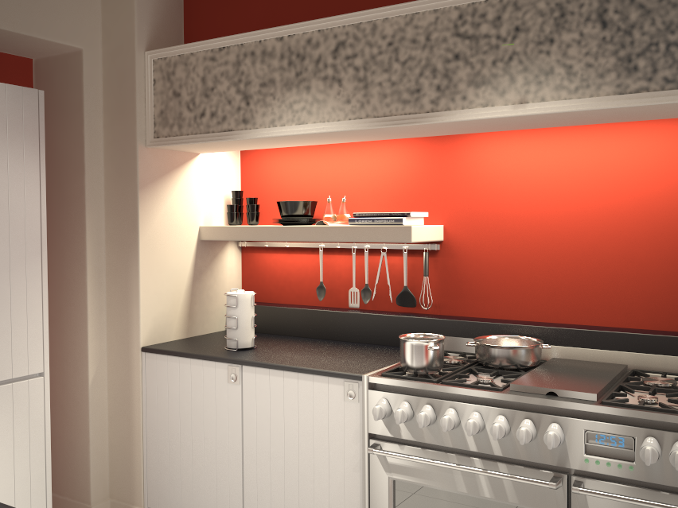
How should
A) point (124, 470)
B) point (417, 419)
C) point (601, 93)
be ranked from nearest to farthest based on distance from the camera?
1. point (601, 93)
2. point (417, 419)
3. point (124, 470)

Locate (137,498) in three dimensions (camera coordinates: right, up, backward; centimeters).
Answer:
(-108, -131, -381)

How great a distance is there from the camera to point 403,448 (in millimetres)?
2926

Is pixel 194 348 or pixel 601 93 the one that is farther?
pixel 194 348

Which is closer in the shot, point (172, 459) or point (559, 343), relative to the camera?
point (559, 343)

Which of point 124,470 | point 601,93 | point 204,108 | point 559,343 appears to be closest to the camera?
point 601,93

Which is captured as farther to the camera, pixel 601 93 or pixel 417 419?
pixel 417 419

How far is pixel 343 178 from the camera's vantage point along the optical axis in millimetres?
4000

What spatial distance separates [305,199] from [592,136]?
1649 millimetres

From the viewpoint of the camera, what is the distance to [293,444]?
3.24 metres

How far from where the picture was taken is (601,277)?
3277 mm

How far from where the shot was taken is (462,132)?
3.17m

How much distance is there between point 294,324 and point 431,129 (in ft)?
5.02

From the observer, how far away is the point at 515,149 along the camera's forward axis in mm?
3467

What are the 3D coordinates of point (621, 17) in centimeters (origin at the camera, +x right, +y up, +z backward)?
(100, 83, -248)

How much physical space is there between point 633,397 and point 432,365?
788mm

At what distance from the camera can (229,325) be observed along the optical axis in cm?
363

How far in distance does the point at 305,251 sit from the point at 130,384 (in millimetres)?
1217

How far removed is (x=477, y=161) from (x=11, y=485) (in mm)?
2638

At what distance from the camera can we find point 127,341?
12.5 feet

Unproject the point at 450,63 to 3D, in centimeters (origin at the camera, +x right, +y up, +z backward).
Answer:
(45, 77, -282)

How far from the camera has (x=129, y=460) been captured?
12.6 feet

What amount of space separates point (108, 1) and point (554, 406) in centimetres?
303
